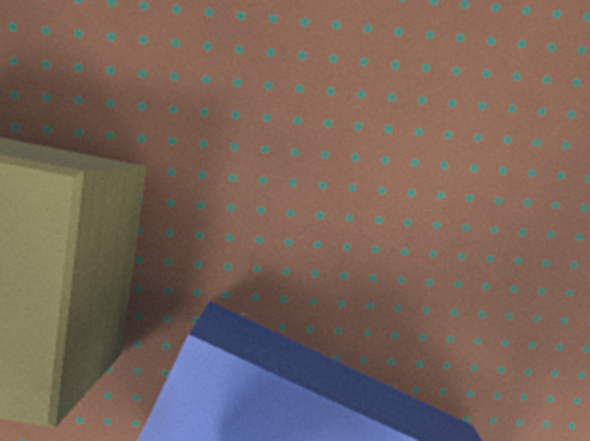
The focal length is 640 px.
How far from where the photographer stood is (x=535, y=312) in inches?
7.96

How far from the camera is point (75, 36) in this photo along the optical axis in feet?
0.642

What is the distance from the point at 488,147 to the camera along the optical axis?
19.7 cm

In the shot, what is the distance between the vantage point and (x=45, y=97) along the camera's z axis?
197 mm

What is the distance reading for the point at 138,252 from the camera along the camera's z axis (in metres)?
0.201
